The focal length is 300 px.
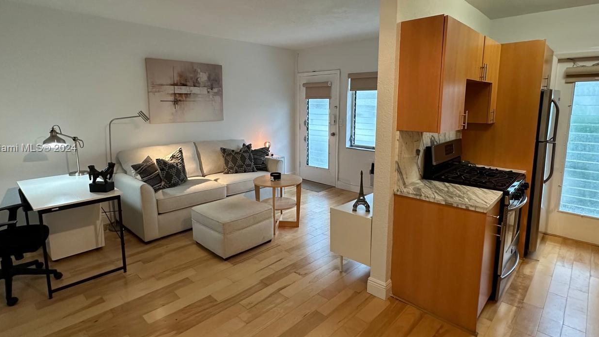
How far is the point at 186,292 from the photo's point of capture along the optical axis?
2.60 metres

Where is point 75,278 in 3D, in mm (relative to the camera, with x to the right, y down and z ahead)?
(-1948, 948, 2809)

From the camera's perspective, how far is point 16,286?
106 inches

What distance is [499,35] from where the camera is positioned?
338 cm

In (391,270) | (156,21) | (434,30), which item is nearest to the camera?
(434,30)

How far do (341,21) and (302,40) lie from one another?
1.32m

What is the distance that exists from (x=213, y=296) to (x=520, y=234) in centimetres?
290

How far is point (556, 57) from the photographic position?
3.09 meters

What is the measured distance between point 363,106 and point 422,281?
327 centimetres

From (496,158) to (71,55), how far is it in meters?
4.73

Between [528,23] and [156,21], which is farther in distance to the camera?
[156,21]

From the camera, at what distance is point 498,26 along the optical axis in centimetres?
337

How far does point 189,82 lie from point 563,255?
16.4 feet

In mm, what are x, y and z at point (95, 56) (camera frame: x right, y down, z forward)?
(-2433, -1351, 3666)

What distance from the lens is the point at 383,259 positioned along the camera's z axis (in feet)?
7.93

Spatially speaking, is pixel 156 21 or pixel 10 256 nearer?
pixel 10 256

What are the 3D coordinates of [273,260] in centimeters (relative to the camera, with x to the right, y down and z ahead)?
(-25, 90, 307)

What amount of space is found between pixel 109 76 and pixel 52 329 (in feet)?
9.33

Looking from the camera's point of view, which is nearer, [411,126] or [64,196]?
[411,126]

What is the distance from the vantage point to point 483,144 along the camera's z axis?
3.01 m

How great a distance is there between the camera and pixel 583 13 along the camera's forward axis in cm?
289

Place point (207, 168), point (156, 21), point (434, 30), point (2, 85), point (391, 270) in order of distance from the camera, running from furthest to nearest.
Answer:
point (207, 168)
point (156, 21)
point (2, 85)
point (391, 270)
point (434, 30)

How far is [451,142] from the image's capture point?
2.92m
